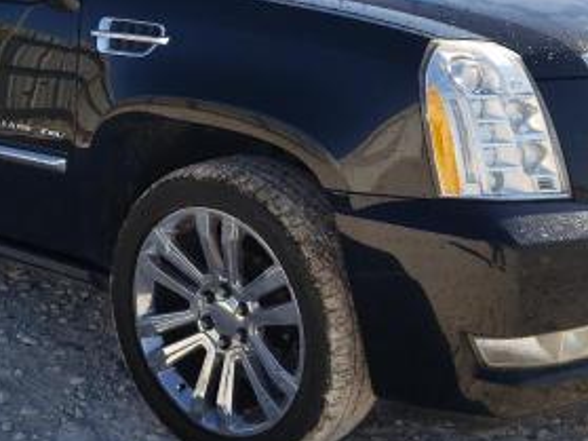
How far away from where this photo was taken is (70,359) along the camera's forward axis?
389cm

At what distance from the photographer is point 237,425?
3.13 metres

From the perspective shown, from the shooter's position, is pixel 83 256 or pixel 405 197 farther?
pixel 83 256

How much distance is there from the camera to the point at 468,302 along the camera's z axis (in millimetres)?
2639

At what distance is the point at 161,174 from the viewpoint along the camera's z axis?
11.0ft

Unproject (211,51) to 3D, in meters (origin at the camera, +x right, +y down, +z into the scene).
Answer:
(-0.23, -0.47, 2.99)

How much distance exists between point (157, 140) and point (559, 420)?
60.9 inches

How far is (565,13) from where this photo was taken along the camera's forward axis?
2987 millimetres

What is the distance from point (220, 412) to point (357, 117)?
0.99 meters

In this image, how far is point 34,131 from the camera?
349 centimetres

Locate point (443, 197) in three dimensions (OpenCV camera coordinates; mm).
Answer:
(360, -58, 2634)

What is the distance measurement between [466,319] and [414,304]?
13cm

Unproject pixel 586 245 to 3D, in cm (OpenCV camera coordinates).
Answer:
(70, 6, 264)

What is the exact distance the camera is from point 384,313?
2752 mm

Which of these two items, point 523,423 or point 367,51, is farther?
point 523,423

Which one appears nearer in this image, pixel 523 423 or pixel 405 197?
pixel 405 197

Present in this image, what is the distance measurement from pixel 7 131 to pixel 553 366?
192 cm

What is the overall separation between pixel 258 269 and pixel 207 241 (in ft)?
0.54

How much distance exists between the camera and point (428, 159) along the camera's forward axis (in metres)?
2.64

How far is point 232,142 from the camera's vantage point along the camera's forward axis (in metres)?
3.12

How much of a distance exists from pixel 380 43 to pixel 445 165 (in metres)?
0.36
